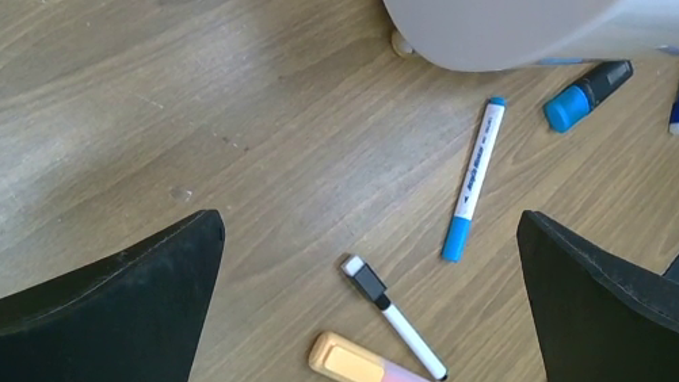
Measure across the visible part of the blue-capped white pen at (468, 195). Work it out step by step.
Actual span ≈ 12.2 cm
Edges: (449, 260), (498, 98)
Span in the image = sqrt((498 - 449)^2 + (260 - 98)^2) = 169 px
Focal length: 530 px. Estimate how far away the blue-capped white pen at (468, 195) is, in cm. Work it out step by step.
Distance from the camera = focal length * actual span / span in the image = 530 * 12.2 / 169 = 38.3 cm
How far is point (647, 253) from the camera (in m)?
0.476
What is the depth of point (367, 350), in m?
0.338
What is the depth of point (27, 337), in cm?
7.0
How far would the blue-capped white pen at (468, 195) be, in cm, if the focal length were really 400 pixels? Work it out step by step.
Distance from the camera = focal length * actual span / span in the image = 400 * 12.2 / 169 = 28.9 cm
